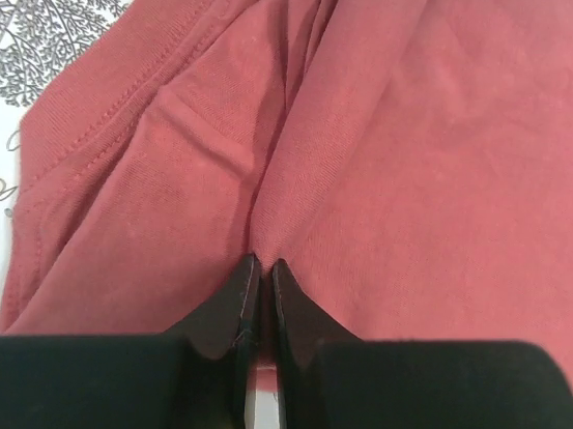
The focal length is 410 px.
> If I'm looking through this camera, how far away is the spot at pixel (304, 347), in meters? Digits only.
0.069
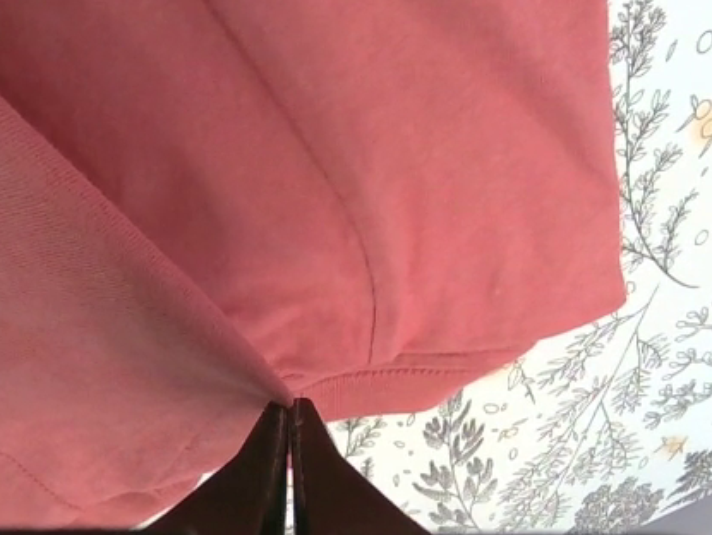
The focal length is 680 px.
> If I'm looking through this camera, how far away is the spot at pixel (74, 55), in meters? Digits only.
0.142
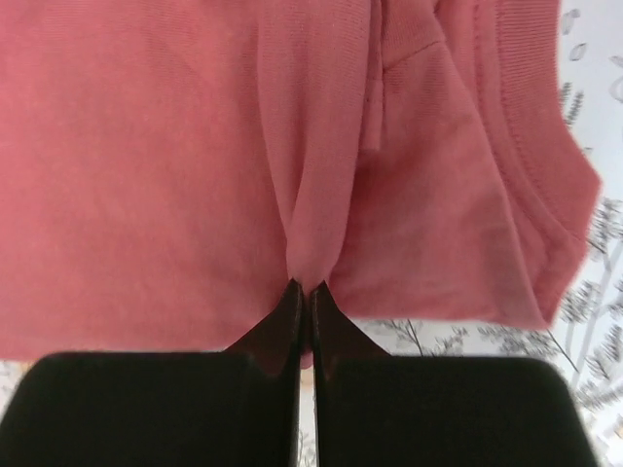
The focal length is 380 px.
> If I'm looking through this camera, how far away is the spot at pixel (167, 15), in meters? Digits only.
0.117
